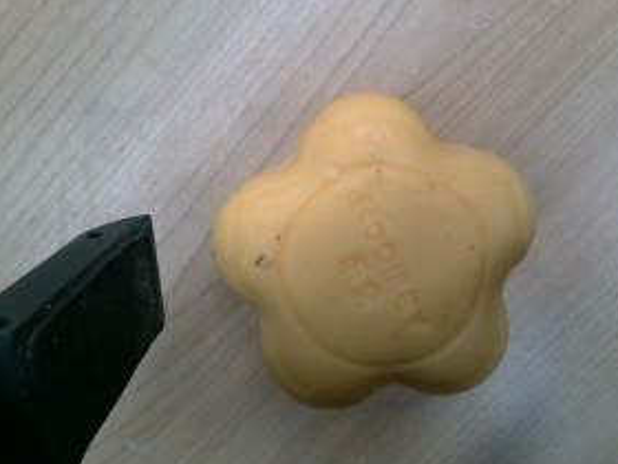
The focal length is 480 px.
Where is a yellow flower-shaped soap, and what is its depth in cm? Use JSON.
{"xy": [371, 237], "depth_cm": 8.7}
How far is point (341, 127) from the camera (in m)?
0.090
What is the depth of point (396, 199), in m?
0.087
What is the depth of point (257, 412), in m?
0.128
